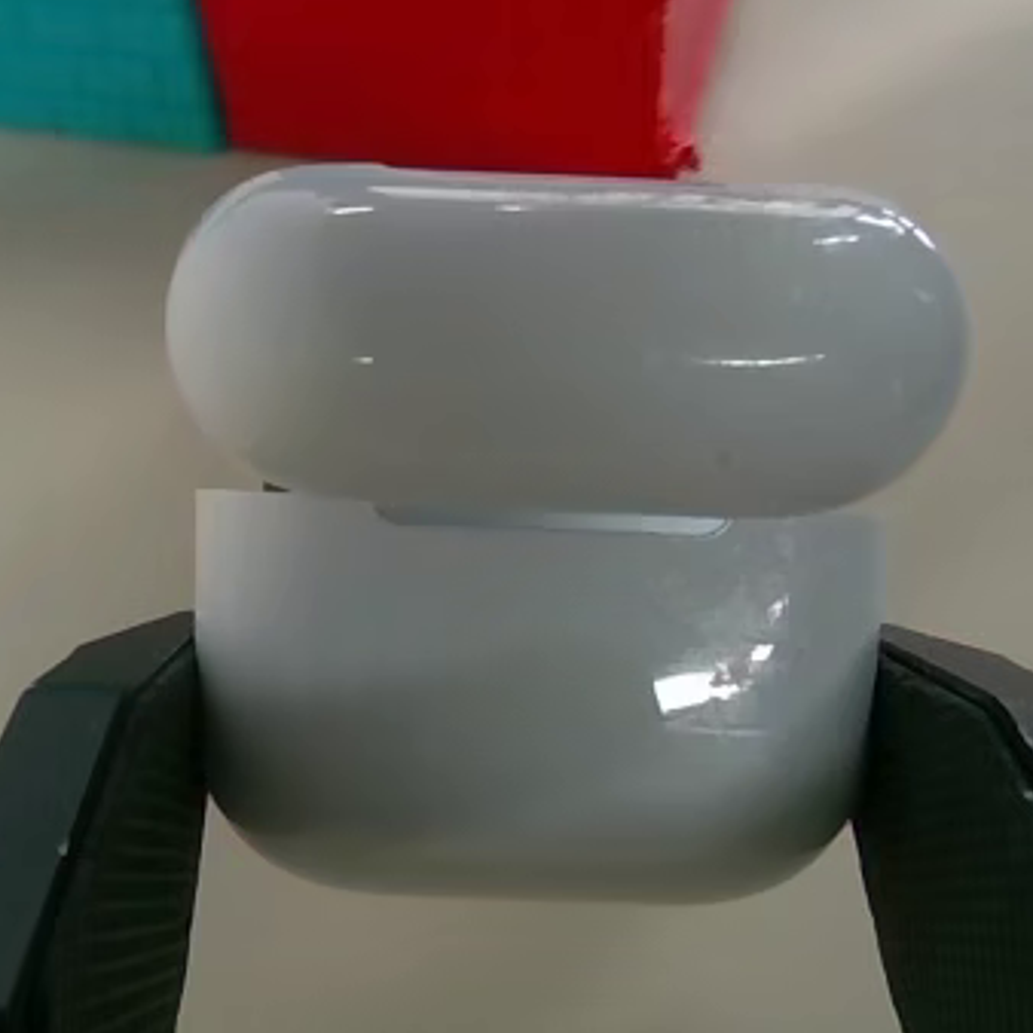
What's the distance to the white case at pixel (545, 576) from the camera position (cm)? around 8.3cm
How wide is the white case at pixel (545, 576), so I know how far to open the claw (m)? around 0.027m
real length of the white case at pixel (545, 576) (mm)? around 48mm
